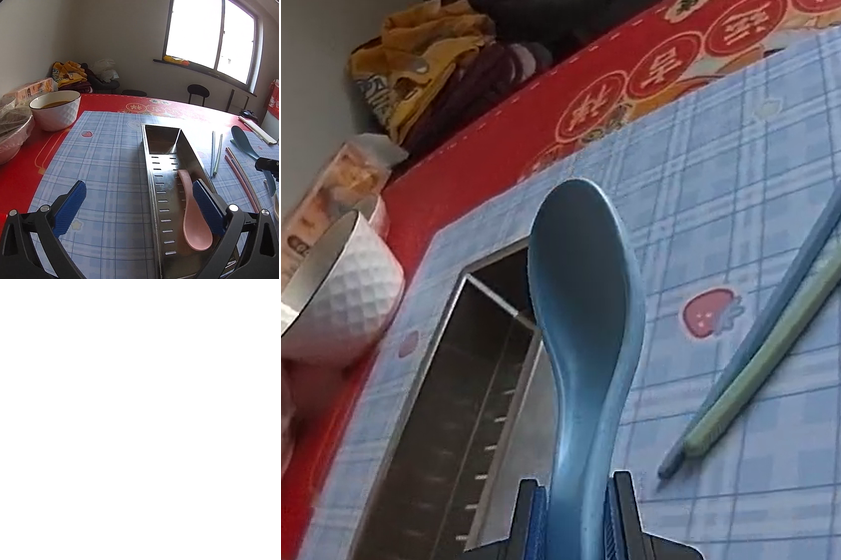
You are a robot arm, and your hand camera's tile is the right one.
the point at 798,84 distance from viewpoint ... 29.9 cm
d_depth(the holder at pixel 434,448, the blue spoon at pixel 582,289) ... 15.4 cm
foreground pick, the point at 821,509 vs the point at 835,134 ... The point at 821,509
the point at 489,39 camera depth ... 99.0 cm
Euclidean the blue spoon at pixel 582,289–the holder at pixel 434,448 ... 18.7 cm
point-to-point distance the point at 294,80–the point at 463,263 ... 72.2 cm
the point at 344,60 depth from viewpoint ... 105.8 cm
